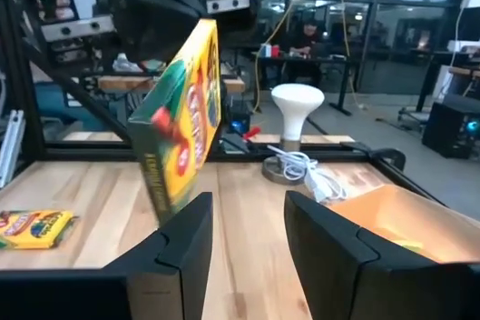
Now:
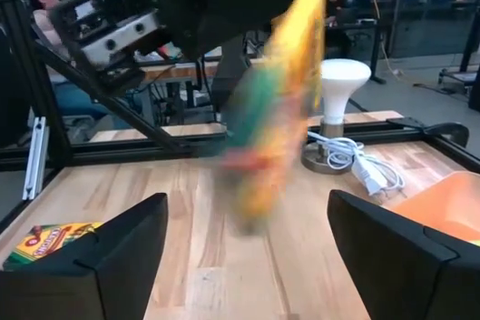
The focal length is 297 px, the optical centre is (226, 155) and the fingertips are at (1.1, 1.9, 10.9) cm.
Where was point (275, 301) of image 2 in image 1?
[224, 282]
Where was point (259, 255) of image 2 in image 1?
[215, 245]
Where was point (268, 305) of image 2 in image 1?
[218, 285]
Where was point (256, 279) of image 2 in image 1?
[210, 265]
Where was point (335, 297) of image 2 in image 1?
[276, 281]
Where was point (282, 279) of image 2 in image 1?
[232, 265]
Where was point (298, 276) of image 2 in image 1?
[246, 263]
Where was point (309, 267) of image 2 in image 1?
[257, 256]
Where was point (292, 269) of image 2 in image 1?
[242, 257]
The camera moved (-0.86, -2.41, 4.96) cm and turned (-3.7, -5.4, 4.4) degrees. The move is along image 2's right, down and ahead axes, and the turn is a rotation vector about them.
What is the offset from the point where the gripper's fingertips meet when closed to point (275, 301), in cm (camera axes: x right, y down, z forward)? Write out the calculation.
Same point in image 1: (224, 282)
Lens distortion: small
Without the rotation = (224, 282) rotated by (3.7, 5.4, -4.4) degrees = (261, 259)
Parallax in y = 259 - 301 = -42 px
Pixels from centre = 259 - 155 = 104 px
Depth = (focal length * move down - pixels from centre * move ahead) / parallax = (297 * (-2.41) - 104 * 4.96) / (-42) = (-715.77 - 515.84) / (-42) = -1231.61 / (-42) = 29.3 cm
Right of the camera = (x - centre x) * depth / focal length = (275 - 226) * 29.3 / 297 = 4.8 cm
Down from the camera = (y - centre y) * depth / focal length = (301 - 155) * 29.3 / 297 = 14.4 cm
From the fingertips = (right, down, depth) - fingertips = (4.8, 14.4, 29.3) - (1.1, 1.9, 10.9) = (3.7, 12.5, 18.4) cm
Is that point where the fingertips would close? no
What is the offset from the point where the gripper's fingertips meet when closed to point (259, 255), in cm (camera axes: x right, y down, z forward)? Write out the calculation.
Same point in image 1: (215, 245)
Lens distortion: small
Without the rotation = (215, 245) rotated by (3.7, 5.4, -4.4) degrees = (249, 224)
Parallax in y = 224 - 255 = -31 px
Pixels from centre = 224 - 155 = 69 px
Depth = (focal length * move down - pixels from centre * move ahead) / parallax = (297 * (-2.41) - 69 * 4.96) / (-31) = (-715.77 - 342.24) / (-31) = -1058.01 / (-31) = 34.1 cm
Right of the camera = (x - centre x) * depth / focal length = (259 - 226) * 34.1 / 297 = 3.8 cm
Down from the camera = (y - centre y) * depth / focal length = (255 - 155) * 34.1 / 297 = 11.5 cm
From the fingertips = (right, down, depth) - fingertips = (3.8, 11.5, 34.1) - (1.1, 1.9, 10.9) = (2.7, 9.6, 23.2) cm
Is that point where the fingertips would close? no
